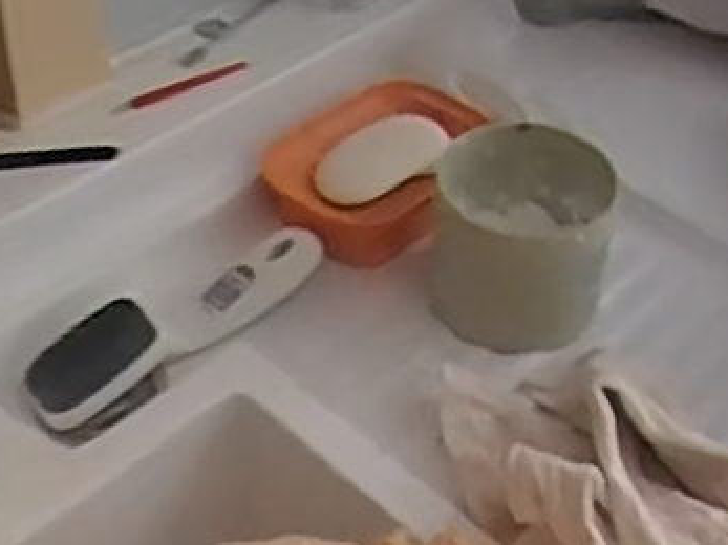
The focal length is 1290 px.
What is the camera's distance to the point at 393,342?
666 millimetres

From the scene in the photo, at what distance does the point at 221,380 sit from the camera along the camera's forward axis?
0.64 m

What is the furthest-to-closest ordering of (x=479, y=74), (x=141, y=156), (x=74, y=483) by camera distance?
(x=479, y=74)
(x=141, y=156)
(x=74, y=483)

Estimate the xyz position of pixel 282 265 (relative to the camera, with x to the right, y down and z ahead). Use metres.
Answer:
(-0.045, -0.004, 0.709)

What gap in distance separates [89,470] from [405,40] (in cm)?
35.5

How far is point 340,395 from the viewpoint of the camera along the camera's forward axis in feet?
2.14

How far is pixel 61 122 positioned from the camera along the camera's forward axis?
0.70m

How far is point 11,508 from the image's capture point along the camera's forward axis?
615 mm

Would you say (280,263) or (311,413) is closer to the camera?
(311,413)

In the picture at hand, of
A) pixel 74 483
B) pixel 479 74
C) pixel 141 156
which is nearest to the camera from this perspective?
pixel 74 483

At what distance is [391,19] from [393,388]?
0.29m

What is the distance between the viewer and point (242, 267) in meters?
0.70

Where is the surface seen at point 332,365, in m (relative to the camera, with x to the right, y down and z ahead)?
(-0.016, 0.048, 0.666)

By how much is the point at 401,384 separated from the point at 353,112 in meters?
0.21

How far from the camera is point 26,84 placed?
2.249 feet

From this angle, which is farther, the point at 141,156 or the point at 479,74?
the point at 479,74

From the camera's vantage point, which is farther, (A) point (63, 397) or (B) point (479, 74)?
(B) point (479, 74)

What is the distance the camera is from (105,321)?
2.175 feet

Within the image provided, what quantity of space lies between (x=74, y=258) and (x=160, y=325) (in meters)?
0.06

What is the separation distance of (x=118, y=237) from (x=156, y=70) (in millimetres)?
122

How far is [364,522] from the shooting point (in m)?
0.61

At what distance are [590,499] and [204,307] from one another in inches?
9.65

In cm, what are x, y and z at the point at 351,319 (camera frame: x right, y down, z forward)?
(-0.7, 2.5, 68.3)
